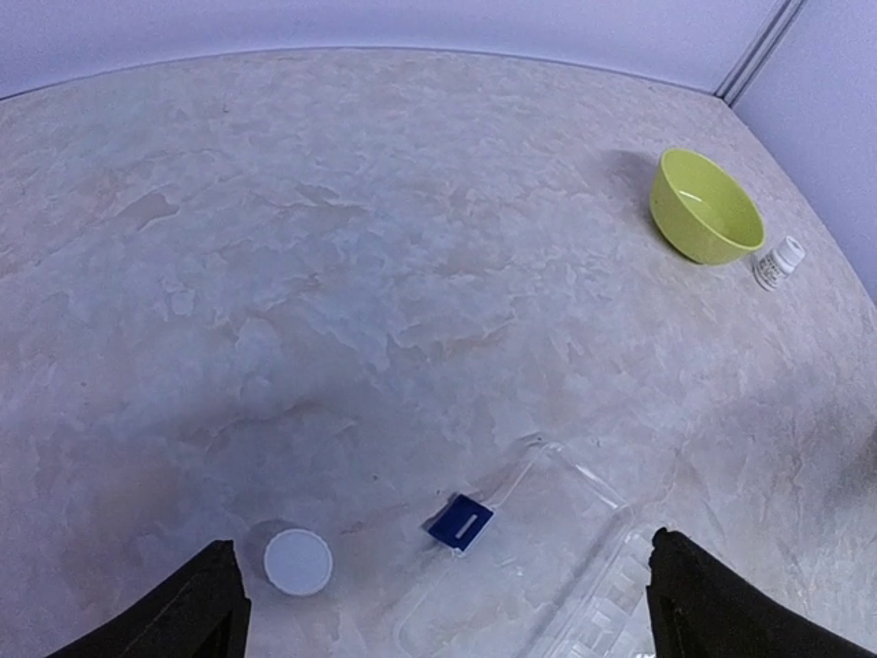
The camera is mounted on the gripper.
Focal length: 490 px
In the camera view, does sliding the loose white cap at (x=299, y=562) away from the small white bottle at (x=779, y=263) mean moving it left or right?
Left.
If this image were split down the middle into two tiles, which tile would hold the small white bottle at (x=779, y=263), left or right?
Right.
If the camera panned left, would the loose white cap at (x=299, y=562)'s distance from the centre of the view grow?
No.
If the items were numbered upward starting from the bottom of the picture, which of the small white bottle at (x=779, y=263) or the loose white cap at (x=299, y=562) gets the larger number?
The small white bottle.
